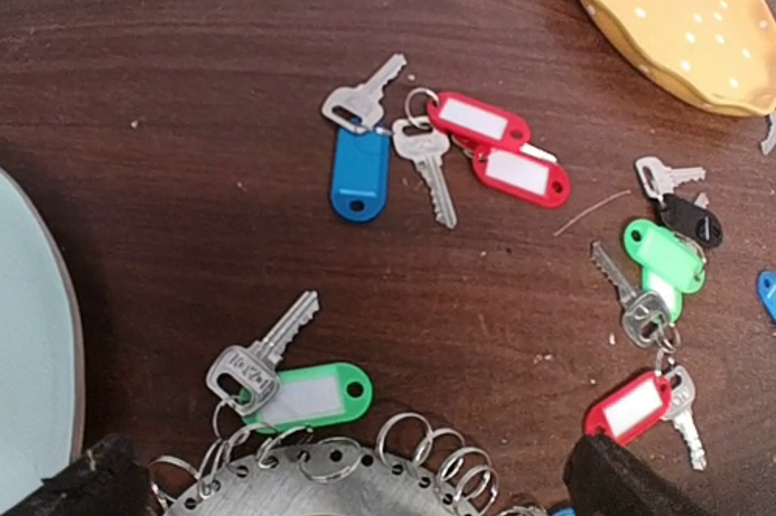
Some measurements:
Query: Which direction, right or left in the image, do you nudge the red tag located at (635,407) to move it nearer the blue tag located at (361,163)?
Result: left
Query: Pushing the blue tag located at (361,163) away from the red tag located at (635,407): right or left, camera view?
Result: left
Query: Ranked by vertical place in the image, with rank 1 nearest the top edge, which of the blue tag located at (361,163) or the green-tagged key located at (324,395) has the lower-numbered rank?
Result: the blue tag
